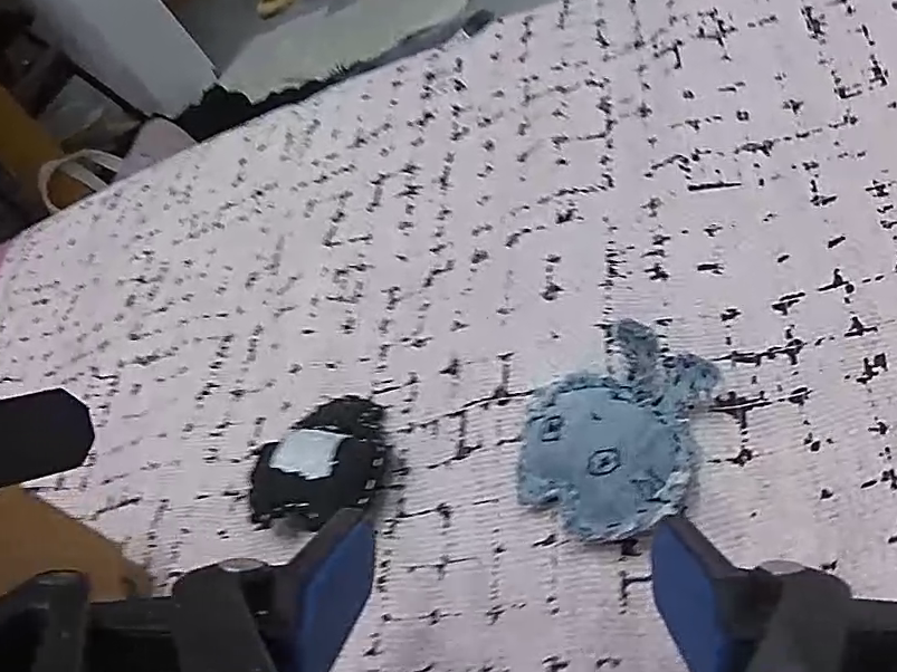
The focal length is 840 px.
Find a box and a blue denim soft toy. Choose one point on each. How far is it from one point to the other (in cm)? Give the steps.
Box: pixel (13, 537), depth ≈ 25.8 cm
Blue denim soft toy: pixel (609, 447), depth ≈ 25.2 cm
Offset across the image ≈ 21.4 cm
Depth offset = 25.8 - 25.2 = 0.6 cm
Total distance = √(offset across the image² + depth offset²) = √(21.4² + 0.6²) = 21.4 cm
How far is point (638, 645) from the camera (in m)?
0.227
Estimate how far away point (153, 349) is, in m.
0.444
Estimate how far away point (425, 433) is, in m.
0.315
